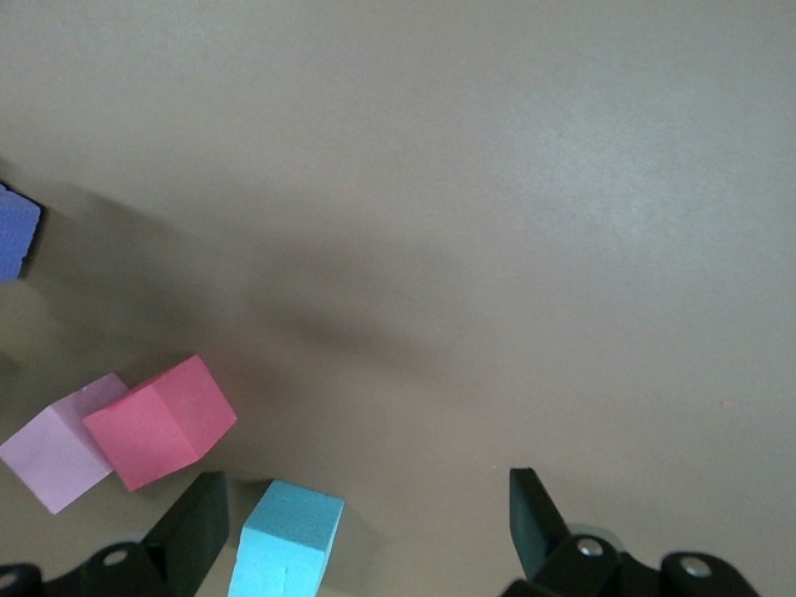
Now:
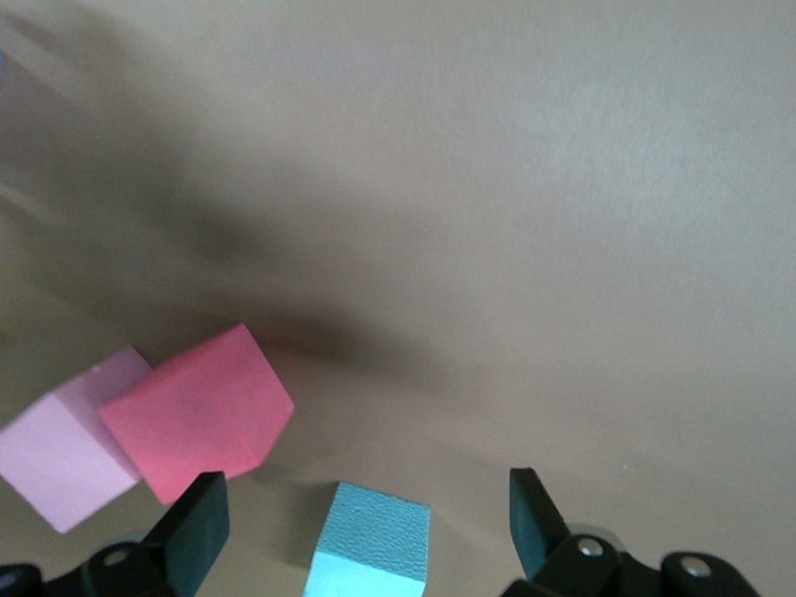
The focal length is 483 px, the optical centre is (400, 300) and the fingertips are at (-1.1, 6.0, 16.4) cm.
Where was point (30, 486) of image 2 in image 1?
[31, 477]
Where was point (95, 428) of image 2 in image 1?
[80, 432]
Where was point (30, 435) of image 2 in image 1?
[31, 438]
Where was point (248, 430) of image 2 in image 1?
[192, 435]
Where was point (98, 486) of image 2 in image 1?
[82, 477]
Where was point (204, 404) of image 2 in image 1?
[161, 415]
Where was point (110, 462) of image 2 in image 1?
[90, 457]
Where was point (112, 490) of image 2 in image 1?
[92, 480]
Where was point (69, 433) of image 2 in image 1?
[60, 436]
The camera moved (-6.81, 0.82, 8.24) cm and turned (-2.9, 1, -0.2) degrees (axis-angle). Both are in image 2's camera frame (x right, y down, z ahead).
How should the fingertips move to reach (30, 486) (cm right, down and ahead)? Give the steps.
Same point in image 1: (31, 477)
Lens distortion: small
Corrected for the turn = (31, 477) rotated by (2.9, -1, 0.2) degrees = (23, 451)
Parallax in y = 451 − 486 = -35 px
Pixels from centre = 451 − 300 = 151 px
Depth = (focal length × move down − pixels from centre × move ahead) ÷ parallax = (483 × 0.82 − 151 × 8.24) ÷ (-35) = (396.06 − 1244.24) ÷ (-35) = -848.18 ÷ (-35) = 24.2 cm
Right of the camera ≈ -18.8 cm
Down from the camera ≈ 9.4 cm
From the fingertips = (right, down, depth) − fingertips = (-18.8, 9.4, 24.2) − (-1.1, 6.0, 16.4) = (-17.7, 3.4, 7.8) cm
Is that point where the fingertips would close? no
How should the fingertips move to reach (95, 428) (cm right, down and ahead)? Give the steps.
Same point in image 1: (80, 432)
Lens distortion: small
Corrected for the turn = (80, 432) rotated by (2.9, -1, 0.2) degrees = (71, 406)
Parallax in x = 71 − 95 = -24 px
Pixels from centre = 71 − 400 = -329 px
Depth = (focal length × move right − pixels from centre × move ahead) ÷ parallax = (483 × (-6.81) − (-329) × 8.24) ÷ (-24) = (-3289.23 − (-2710.96)) ÷ (-24) = -578.27 ÷ (-24) = 24.1 cm
Right of the camera ≈ -15.4 cm
Down from the camera ≈ 6.5 cm
From the fingertips = (right, down, depth) − fingertips = (-15.4, 6.5, 24.1) − (-1.1, 6.0, 16.4) = (-14.3, 0.5, 7.7) cm
Is that point where the fingertips would close? no
